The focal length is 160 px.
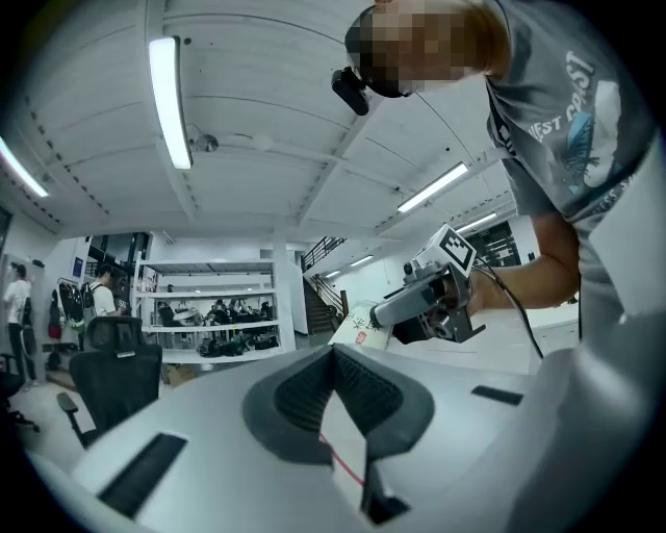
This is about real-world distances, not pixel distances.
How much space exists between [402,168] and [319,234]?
1.89 metres

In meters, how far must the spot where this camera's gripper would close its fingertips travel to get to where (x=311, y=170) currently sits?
2.23

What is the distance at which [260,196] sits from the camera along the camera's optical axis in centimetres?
217.0

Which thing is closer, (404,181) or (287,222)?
(404,181)

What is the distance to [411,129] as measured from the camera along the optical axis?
133.1 cm

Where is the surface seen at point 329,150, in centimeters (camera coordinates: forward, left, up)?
(159.3, 2.0, 137.8)

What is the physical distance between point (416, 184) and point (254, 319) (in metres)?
3.24

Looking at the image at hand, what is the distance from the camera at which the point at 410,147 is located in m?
1.58

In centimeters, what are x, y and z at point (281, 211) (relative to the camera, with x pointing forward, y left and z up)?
(268.3, 89.6, 101.3)

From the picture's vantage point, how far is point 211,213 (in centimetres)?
224.7

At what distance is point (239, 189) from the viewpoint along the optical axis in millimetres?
1928

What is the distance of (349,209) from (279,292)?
1964 millimetres

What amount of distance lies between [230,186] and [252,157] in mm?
615

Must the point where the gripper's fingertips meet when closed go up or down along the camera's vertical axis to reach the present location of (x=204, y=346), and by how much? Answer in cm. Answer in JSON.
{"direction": "down", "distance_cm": 96.4}

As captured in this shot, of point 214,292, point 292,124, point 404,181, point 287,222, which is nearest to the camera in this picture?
point 292,124

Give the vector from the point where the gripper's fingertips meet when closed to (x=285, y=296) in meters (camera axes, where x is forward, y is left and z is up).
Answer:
(2.151, 0.682, -0.369)

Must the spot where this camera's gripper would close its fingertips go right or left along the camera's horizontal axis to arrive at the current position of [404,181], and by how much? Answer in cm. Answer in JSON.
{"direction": "right", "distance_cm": 117.0}

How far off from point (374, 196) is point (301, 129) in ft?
5.48

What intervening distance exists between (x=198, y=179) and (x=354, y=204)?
2479 millimetres

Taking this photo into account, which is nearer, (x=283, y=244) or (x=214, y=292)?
(x=214, y=292)

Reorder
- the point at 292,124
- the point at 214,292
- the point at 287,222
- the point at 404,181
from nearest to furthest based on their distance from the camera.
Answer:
1. the point at 292,124
2. the point at 214,292
3. the point at 404,181
4. the point at 287,222

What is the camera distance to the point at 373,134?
4.645ft

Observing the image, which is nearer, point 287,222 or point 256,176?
point 256,176

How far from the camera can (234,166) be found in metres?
1.52

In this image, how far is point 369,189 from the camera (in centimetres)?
240.3

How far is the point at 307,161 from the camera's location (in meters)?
1.72

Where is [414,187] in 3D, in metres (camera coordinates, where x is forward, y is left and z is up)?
(2.363, -1.445, 1.385)
